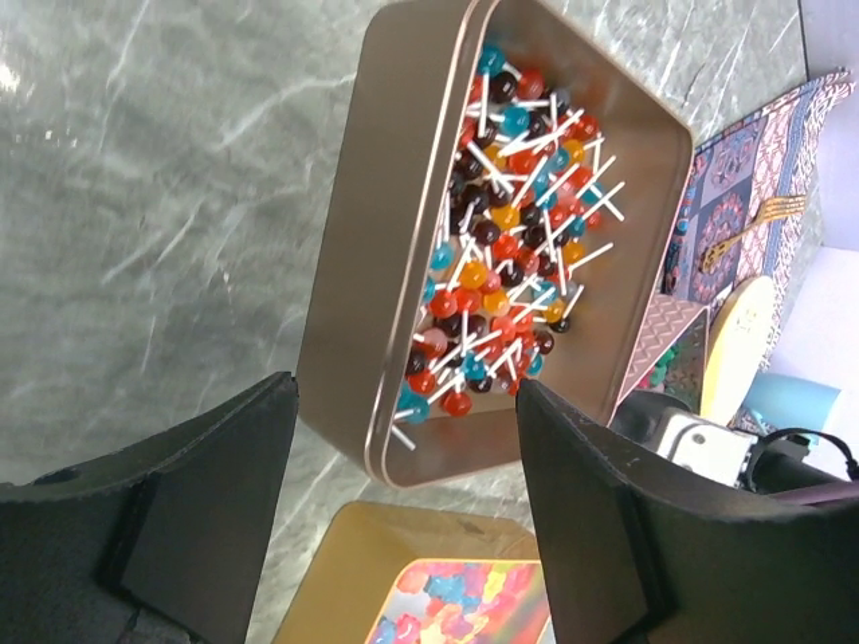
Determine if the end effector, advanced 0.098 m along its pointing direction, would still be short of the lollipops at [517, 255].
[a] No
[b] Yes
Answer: b
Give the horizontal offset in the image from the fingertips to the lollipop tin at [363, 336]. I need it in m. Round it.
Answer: Left by 0.02 m.
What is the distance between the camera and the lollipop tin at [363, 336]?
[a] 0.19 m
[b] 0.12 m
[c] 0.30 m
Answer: a
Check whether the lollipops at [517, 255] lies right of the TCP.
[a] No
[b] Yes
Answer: b
